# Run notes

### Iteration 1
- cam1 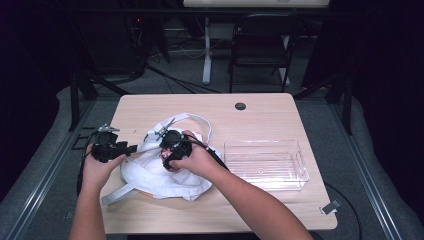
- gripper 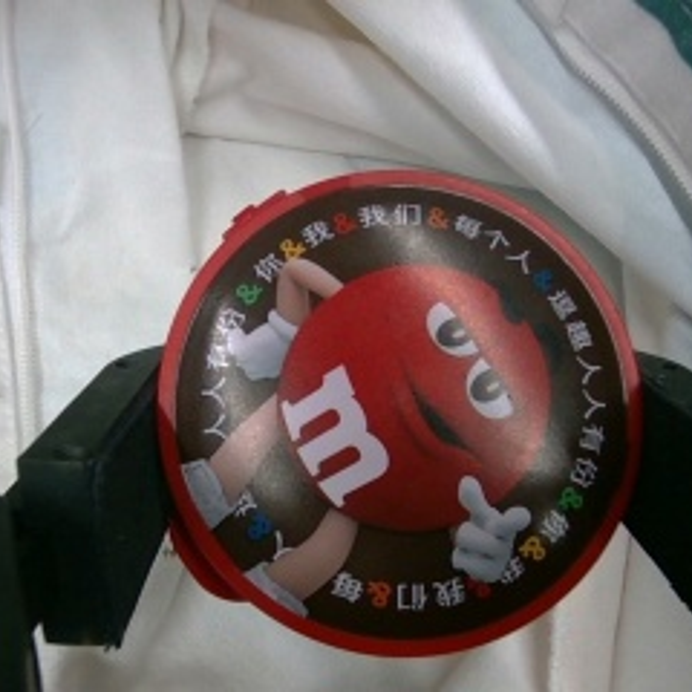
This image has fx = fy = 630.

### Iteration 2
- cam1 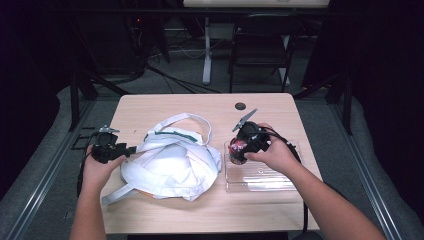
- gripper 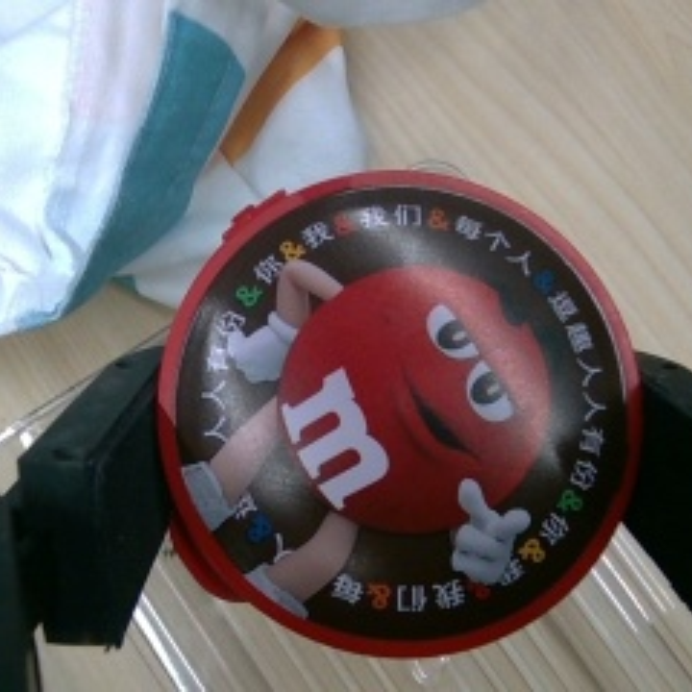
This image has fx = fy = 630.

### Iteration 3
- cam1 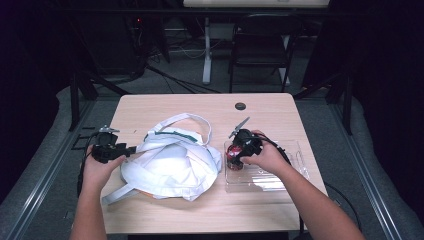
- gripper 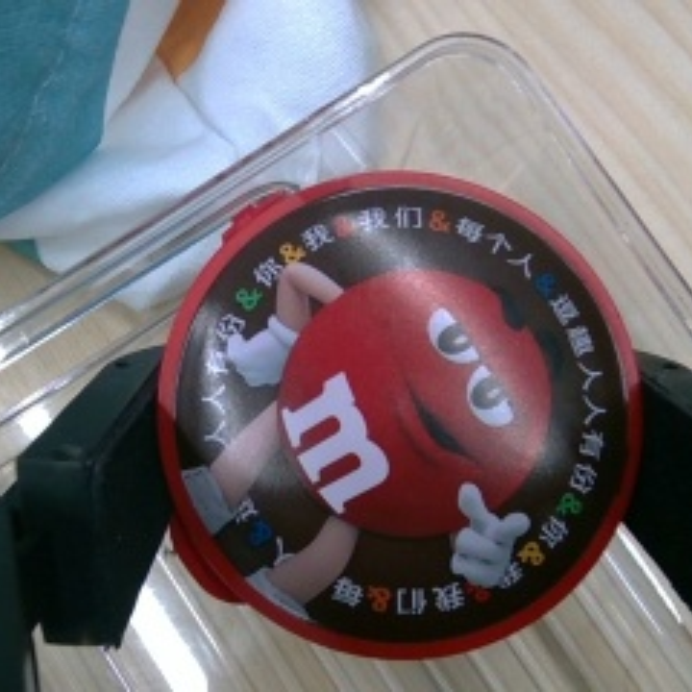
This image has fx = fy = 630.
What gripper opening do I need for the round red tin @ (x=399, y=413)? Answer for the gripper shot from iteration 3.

about 59 millimeters

